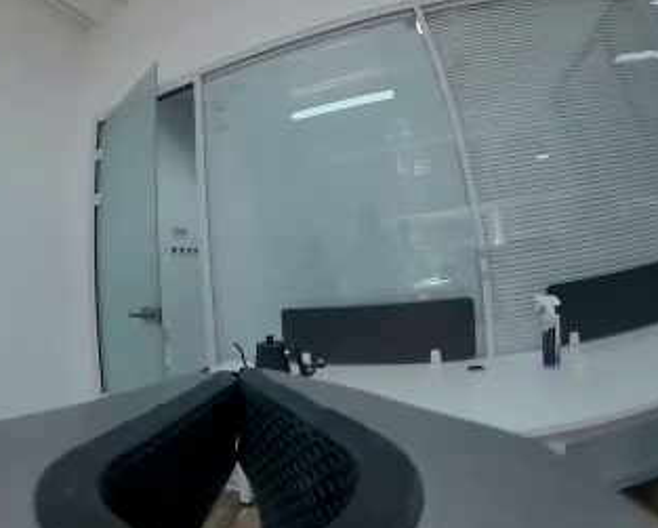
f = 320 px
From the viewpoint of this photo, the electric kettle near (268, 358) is 1.12 meters away.
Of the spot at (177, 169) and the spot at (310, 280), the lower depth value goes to the spot at (310, 280).
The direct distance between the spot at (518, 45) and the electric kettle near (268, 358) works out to 1.75 meters.
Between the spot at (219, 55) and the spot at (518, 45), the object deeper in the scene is the spot at (219, 55).
